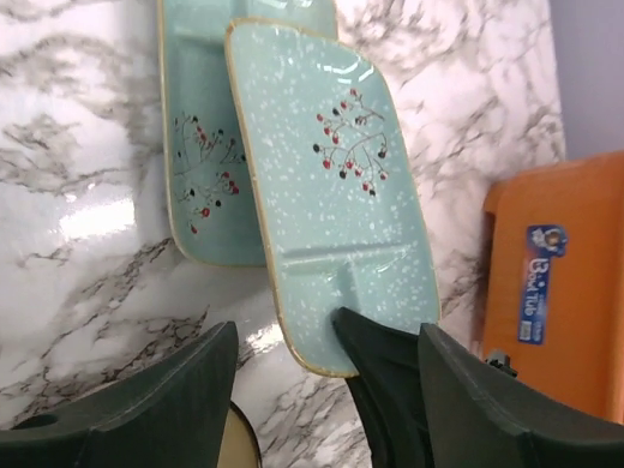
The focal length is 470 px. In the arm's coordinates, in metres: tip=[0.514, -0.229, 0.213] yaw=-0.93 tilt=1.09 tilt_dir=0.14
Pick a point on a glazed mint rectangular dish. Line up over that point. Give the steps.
Glazed mint rectangular dish: pixel (337, 202)
Spot straight below the gripper: (130, 307)
Error right in the image ≈ 0.108 m
Error up in the image ≈ 0.068 m
Image right, in the arm's axes = (cos(yaw), sin(yaw)) = (cos(-0.93), sin(-0.93)) = (0.598, -0.802)
Image up, in the arm's axes = (-sin(yaw), cos(yaw)) = (0.802, 0.598)
Move = error right × image right + error up × image up = 0.108 × (0.598, -0.802) + 0.068 × (0.802, 0.598) = (0.119, -0.046) m
Target = tip + move = (0.514, -0.229) + (0.119, -0.046) = (0.633, -0.275) m
Distance to move = √(0.119² + (-0.046)²) = 0.128 m
Lined up before the move (within 0.02 m)? 0.128 ≥ 0.02, so no
